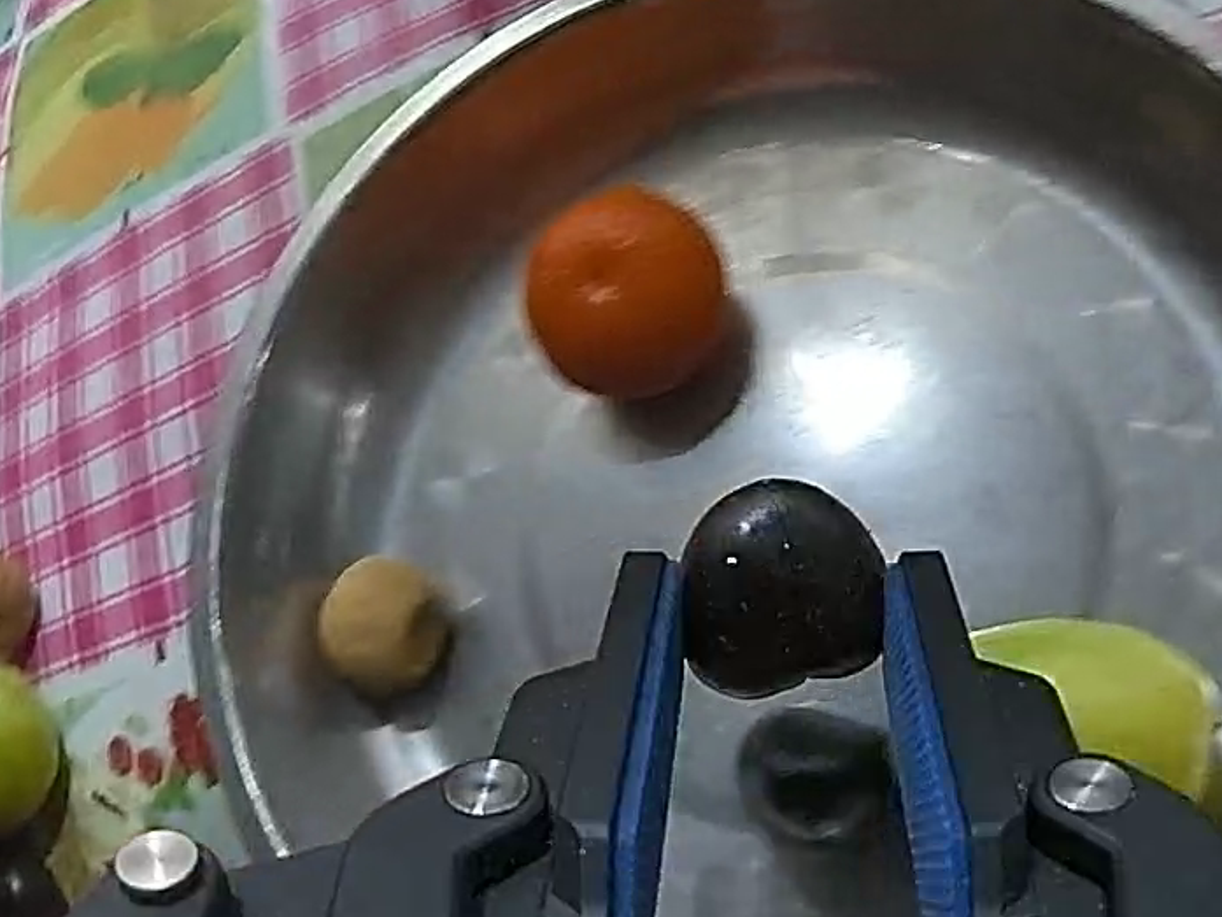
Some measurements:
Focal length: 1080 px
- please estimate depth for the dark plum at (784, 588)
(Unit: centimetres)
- 11.8 cm
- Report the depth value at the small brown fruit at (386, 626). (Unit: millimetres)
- 189 mm
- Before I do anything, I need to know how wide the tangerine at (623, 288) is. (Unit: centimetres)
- 3.9 cm
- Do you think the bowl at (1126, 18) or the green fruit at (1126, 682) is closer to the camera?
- the green fruit
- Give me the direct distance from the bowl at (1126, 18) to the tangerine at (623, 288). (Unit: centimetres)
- 10.7 cm
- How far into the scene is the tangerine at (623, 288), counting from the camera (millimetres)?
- 192 mm
